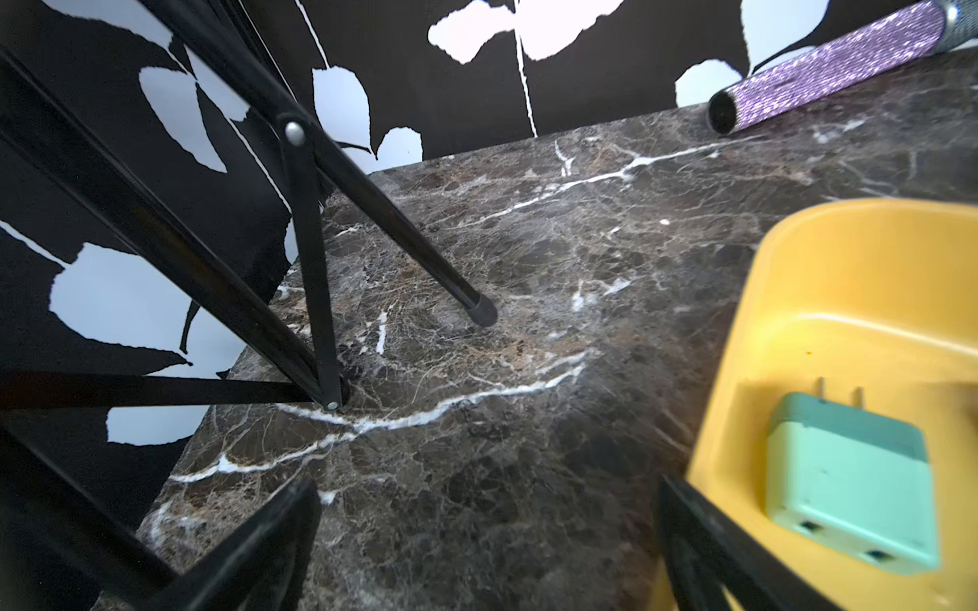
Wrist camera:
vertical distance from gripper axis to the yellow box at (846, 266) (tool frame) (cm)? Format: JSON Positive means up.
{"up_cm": 2.3}

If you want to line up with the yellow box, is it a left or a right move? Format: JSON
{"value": "right"}

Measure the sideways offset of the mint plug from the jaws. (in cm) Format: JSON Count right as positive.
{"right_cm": 14.2}

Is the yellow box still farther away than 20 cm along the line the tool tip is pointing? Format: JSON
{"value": false}

